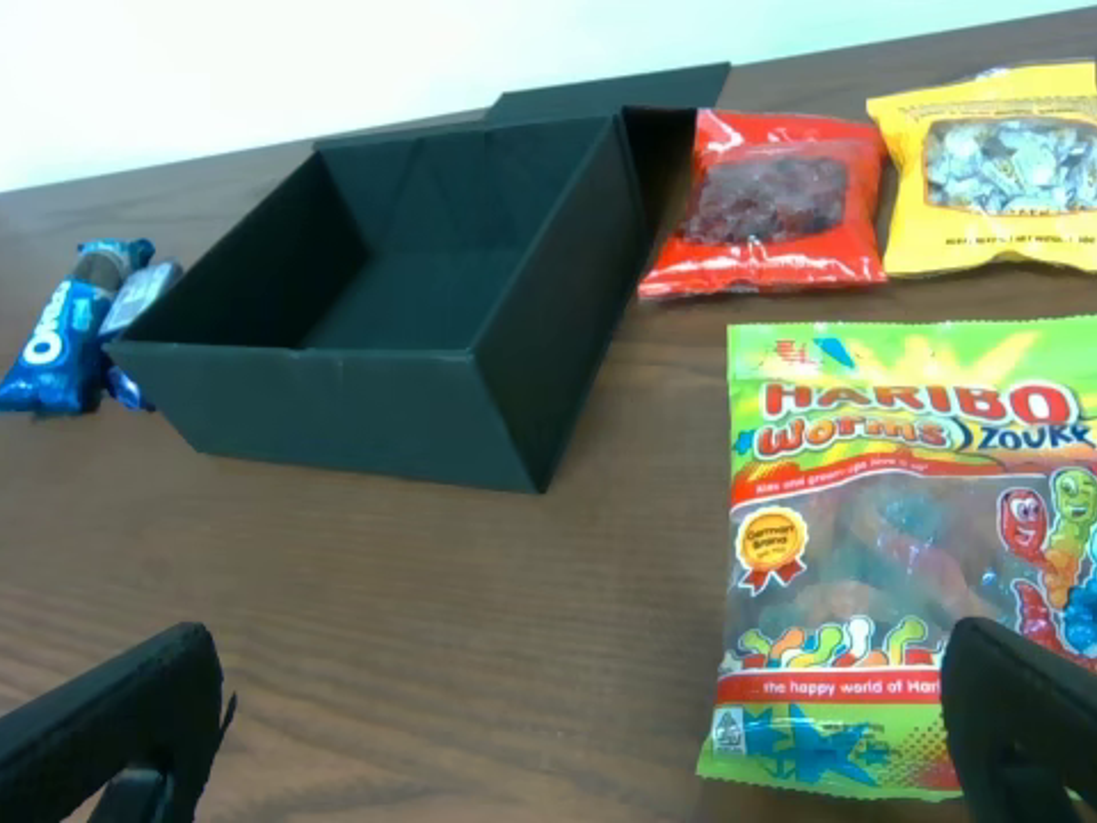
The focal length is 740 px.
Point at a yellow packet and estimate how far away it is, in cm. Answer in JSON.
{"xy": [1020, 190], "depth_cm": 32.3}
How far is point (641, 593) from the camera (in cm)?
26.4
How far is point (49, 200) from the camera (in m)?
0.800
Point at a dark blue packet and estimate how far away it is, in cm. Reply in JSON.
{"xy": [55, 376], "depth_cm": 44.4}
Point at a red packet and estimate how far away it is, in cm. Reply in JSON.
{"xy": [775, 232], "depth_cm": 34.6}
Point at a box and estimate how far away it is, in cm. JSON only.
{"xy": [273, 364], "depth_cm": 28.5}
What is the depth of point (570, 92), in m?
0.614
